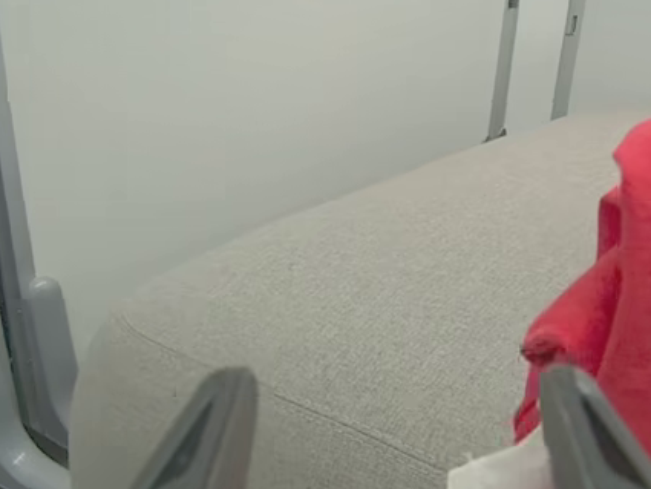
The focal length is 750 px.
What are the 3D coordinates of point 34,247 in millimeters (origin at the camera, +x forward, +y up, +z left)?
(781, -5, 284)

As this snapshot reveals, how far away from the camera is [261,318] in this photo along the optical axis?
475mm

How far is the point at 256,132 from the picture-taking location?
3.276 ft

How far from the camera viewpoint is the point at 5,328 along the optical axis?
784 millimetres

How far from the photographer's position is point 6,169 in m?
0.74

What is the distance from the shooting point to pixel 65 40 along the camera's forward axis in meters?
0.75

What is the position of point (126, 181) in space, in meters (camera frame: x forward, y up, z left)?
(0.850, 0.065, 0.211)

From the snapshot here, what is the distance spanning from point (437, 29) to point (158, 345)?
38.05 inches

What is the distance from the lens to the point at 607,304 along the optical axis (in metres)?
0.18

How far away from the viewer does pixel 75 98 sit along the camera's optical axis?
77.8cm

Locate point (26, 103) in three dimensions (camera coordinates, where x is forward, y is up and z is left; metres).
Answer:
(0.738, 0.126, 0.269)

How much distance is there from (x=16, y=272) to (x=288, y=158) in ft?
1.37

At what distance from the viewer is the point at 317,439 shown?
39.6 centimetres

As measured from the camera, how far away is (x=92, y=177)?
0.82m
